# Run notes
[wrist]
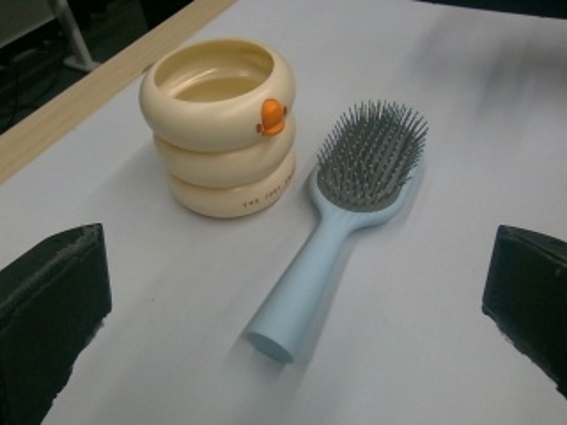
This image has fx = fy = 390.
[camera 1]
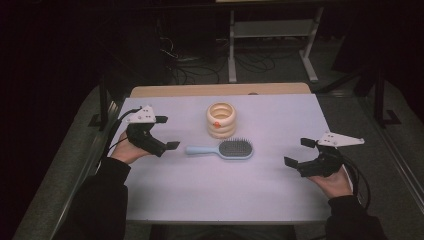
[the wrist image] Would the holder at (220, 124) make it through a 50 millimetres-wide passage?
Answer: no
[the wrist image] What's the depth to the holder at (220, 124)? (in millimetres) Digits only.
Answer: 227
